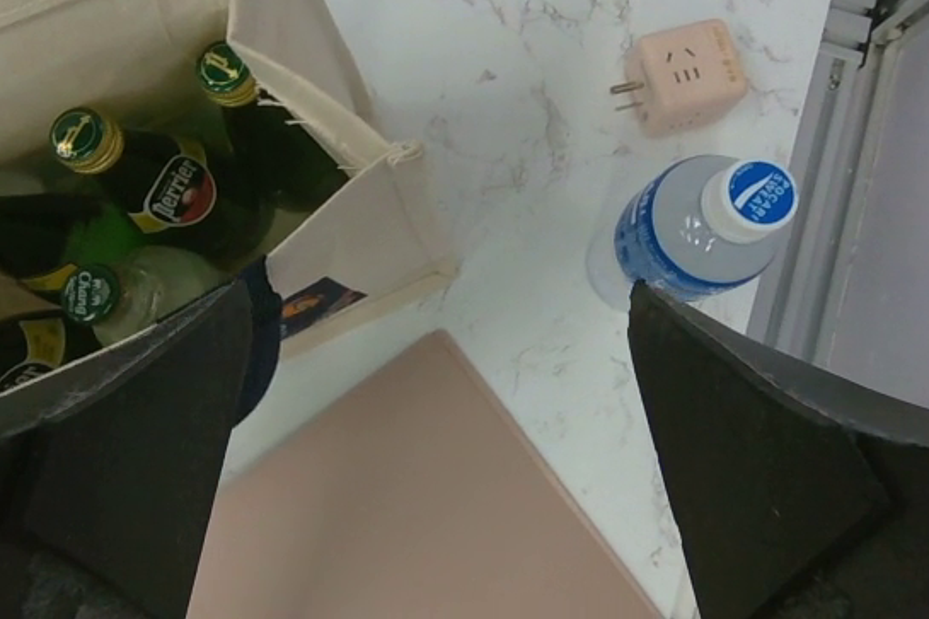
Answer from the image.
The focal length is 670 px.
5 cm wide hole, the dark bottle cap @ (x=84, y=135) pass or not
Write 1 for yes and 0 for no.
1
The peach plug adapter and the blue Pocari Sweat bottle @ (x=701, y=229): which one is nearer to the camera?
The blue Pocari Sweat bottle is closest.
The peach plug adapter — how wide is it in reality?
6.8 cm wide.
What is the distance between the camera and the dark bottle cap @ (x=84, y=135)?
Depth: 28.7 cm.
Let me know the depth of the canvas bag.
That's 26.0 cm.
